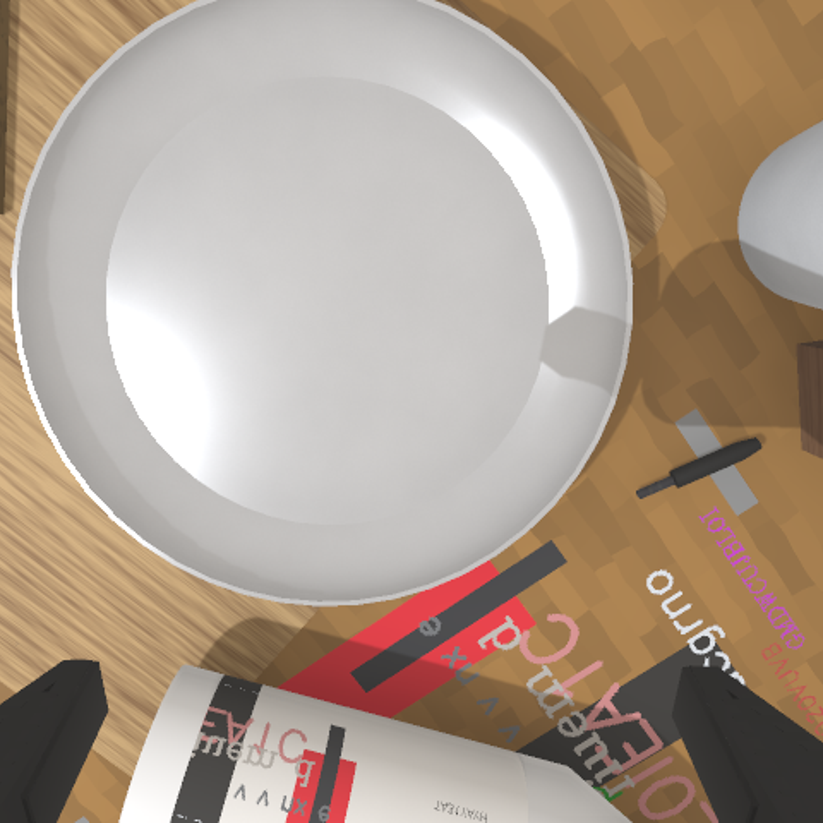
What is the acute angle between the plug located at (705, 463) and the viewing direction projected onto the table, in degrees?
67 degrees.
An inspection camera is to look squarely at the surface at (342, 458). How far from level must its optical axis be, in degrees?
90 degrees.
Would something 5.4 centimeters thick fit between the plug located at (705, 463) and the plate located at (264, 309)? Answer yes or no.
No.
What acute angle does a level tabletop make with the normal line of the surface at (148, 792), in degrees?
67 degrees.
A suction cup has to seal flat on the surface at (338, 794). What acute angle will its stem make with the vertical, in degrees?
46 degrees.
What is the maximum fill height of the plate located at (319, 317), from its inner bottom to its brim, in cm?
2.0 centimeters.
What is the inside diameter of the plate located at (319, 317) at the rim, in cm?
19.8 centimeters.
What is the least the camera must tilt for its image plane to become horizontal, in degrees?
11 degrees.
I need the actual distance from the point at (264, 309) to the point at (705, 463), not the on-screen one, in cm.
16.5 centimeters.
